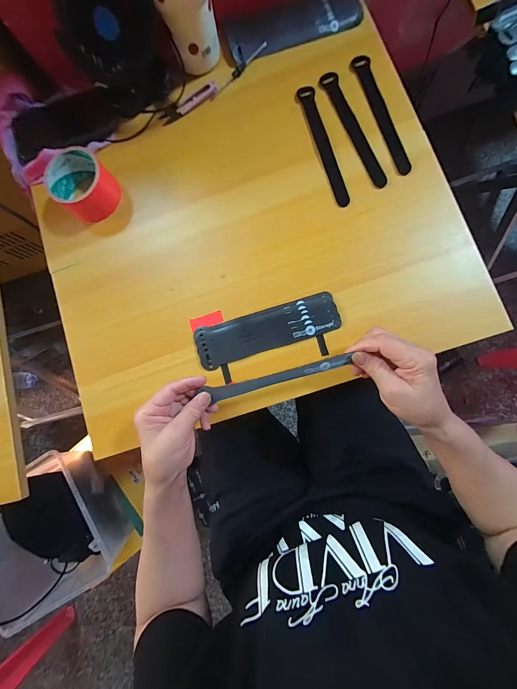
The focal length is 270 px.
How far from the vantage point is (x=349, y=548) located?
29.6cm

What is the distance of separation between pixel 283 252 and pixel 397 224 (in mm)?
160

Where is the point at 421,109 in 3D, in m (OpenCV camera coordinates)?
(0.530, -0.765, 0.867)

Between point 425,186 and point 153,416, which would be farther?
point 425,186

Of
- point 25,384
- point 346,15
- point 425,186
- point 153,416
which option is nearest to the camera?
point 153,416

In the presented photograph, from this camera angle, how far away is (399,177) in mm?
370

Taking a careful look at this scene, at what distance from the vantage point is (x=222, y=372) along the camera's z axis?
37.5 cm

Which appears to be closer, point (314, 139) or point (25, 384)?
point (314, 139)

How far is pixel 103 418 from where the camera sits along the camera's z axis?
1.286ft

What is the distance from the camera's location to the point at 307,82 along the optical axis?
400 mm

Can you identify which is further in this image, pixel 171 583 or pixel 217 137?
pixel 217 137

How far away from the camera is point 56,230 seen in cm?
43.4

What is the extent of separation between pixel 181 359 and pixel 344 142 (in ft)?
1.289

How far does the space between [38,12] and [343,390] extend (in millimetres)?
722

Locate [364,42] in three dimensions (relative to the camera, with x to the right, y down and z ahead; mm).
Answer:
(158, -448, 395)

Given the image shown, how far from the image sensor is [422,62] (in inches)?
22.20

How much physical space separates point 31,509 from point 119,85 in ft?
2.763

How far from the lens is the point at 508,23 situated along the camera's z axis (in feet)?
1.202

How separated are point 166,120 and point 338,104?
266mm

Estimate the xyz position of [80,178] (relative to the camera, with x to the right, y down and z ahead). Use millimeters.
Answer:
(-284, -265, 426)

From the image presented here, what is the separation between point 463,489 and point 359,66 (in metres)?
0.598

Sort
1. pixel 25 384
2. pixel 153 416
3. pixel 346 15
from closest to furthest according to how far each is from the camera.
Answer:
pixel 153 416 < pixel 346 15 < pixel 25 384

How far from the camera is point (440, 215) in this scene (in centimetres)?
36.2
